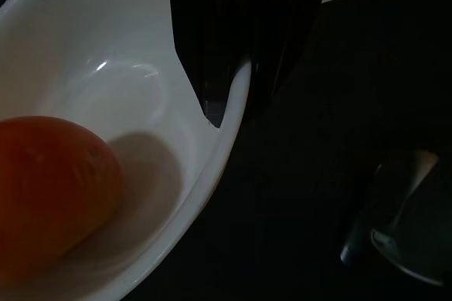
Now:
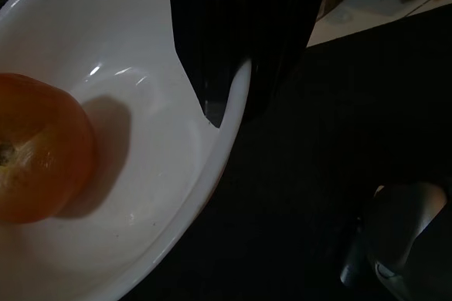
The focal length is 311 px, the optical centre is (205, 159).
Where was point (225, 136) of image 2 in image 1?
moved
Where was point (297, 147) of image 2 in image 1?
hidden
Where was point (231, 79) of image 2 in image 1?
on the gripper
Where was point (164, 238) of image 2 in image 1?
on the gripper
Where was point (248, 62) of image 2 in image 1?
on the gripper
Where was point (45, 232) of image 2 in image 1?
out of view
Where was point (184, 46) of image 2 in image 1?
on the gripper
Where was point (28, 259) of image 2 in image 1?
out of view
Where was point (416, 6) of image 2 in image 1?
out of view
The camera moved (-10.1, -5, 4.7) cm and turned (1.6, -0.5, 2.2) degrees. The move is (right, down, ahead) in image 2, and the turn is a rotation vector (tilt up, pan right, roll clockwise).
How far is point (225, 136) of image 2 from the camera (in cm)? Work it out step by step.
In image 1: it moved, so can't triangulate
Depth ≈ 7.4 cm
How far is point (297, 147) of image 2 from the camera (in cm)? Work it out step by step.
In image 1: hidden, so can't triangulate
Depth ≈ 53.9 cm
